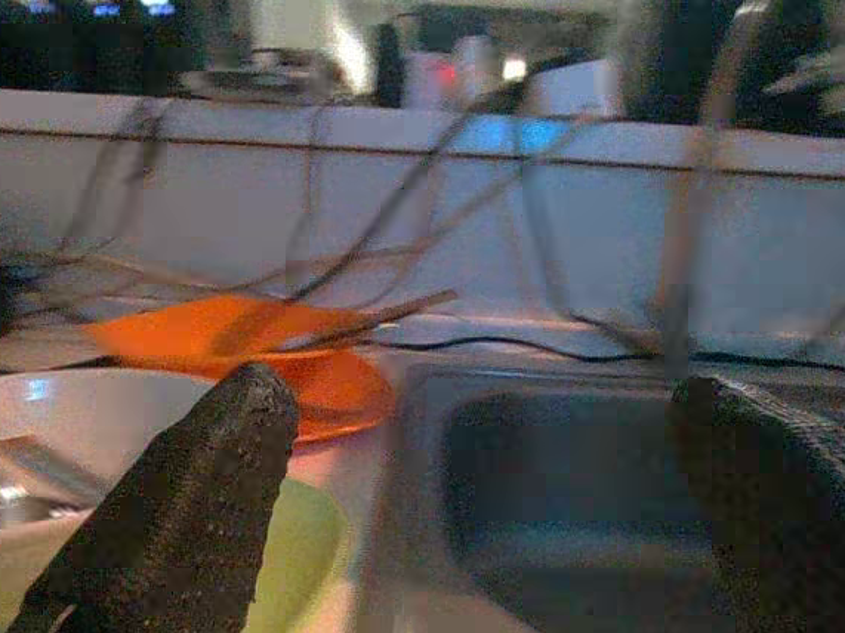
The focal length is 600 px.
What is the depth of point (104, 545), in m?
0.060
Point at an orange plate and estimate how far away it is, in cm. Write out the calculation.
Pixel: (344, 395)
Endpoints: (103, 346), (387, 384)
Size in the image = sqrt((387 - 103)^2 + (384 - 346)^2) = 287 px
Actual size: about 20.8 cm
Depth = focal length * actual size / size in the image = 600 * 20.8 / 287 = 43.5 cm
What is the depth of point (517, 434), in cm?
53.0
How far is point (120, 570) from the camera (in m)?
0.058
